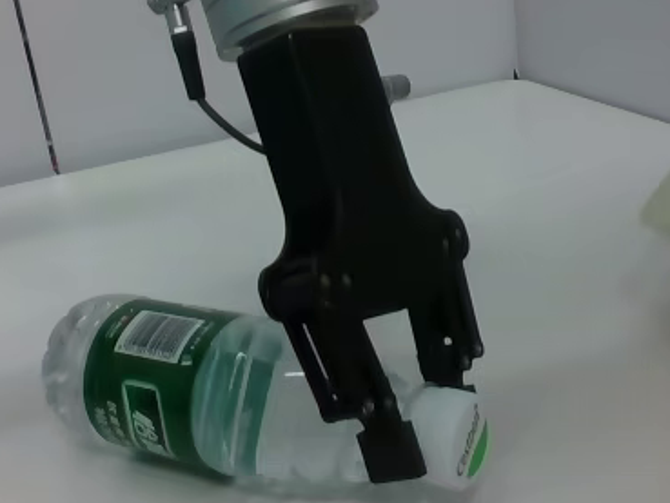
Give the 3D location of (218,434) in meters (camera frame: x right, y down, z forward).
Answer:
(-0.040, 0.064, 0.383)

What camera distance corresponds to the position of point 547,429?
0.43m

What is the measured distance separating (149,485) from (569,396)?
0.560 feet

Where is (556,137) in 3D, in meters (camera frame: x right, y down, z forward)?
(0.158, -0.082, 0.788)

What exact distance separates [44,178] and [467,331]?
573 mm

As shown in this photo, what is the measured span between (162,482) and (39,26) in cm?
50.5

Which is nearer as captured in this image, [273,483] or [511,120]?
[273,483]

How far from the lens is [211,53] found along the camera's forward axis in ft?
2.87

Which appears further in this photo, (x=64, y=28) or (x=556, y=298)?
(x=64, y=28)

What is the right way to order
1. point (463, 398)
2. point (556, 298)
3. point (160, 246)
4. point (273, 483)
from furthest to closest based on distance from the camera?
point (160, 246)
point (556, 298)
point (273, 483)
point (463, 398)

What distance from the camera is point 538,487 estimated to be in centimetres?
39.2

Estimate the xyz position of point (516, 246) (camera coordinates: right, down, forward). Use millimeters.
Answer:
(100, -3, 607)

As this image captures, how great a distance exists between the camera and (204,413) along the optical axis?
38.3 cm

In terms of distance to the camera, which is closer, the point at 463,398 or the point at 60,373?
the point at 463,398

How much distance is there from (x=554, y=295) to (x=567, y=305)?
14mm

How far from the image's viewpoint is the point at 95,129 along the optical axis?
86.7cm

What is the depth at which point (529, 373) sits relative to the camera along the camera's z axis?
47.0 centimetres

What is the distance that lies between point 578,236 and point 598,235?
0.01 meters

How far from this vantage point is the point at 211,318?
416 mm

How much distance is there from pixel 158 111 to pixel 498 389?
0.50 m

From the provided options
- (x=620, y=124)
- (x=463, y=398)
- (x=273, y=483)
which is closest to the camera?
(x=463, y=398)

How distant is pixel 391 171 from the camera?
1.107 feet

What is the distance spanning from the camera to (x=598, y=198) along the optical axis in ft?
2.16
